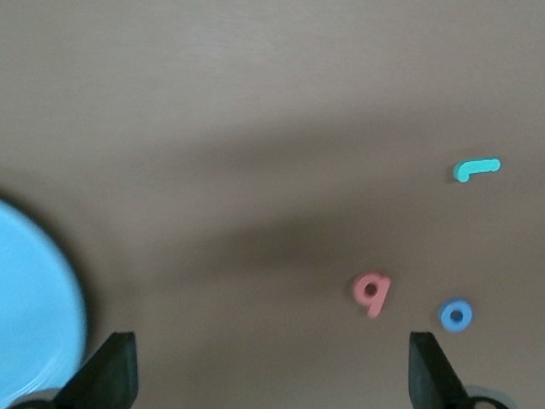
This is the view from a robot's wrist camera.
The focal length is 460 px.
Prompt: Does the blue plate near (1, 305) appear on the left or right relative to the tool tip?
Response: Left.

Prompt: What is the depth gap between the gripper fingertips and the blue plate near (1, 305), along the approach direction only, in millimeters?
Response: 153 millimeters.

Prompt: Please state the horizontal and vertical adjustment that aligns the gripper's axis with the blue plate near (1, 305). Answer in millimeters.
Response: Left 201 millimeters, down 48 millimeters.

